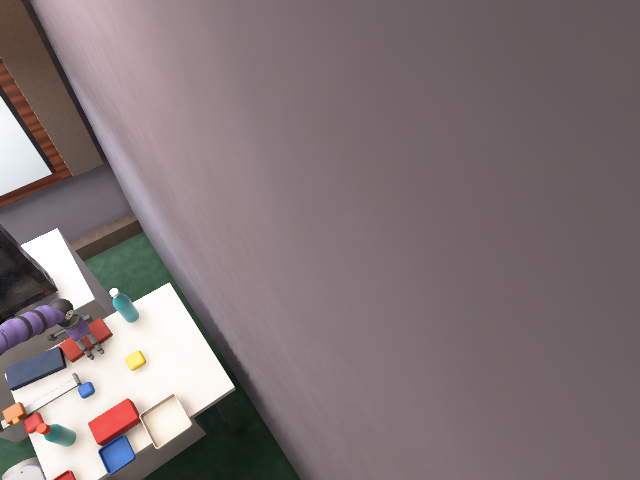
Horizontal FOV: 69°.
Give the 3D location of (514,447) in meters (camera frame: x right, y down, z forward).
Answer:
(0.138, 0.148, 0.333)

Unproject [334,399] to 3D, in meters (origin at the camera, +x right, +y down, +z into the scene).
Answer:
(0.023, 0.254, 0.744)

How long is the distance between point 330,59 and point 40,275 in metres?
1.654

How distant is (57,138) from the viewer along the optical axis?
2020 millimetres

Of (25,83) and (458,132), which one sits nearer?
(458,132)

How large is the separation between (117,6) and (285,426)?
4.430ft

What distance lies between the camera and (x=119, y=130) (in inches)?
53.13

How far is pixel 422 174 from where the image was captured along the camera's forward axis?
0.868ft

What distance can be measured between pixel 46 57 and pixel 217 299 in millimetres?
1169

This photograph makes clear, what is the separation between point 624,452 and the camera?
0.785ft

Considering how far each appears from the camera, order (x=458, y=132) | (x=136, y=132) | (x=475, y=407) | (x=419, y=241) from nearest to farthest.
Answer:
(x=458, y=132), (x=419, y=241), (x=475, y=407), (x=136, y=132)

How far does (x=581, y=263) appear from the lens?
202 mm

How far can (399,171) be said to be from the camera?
282 millimetres

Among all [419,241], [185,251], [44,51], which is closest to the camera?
[419,241]

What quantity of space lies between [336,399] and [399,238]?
0.482 meters

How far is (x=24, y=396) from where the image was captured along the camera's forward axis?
1602mm

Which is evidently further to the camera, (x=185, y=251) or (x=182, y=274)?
(x=182, y=274)

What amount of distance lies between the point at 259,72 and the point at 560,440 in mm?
334

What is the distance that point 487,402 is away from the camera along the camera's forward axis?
333mm

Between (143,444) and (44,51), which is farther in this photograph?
(44,51)

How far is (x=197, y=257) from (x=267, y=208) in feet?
2.685

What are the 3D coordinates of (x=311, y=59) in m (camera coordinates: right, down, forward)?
(-0.005, -0.117, 0.302)

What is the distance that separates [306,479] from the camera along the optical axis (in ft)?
6.386
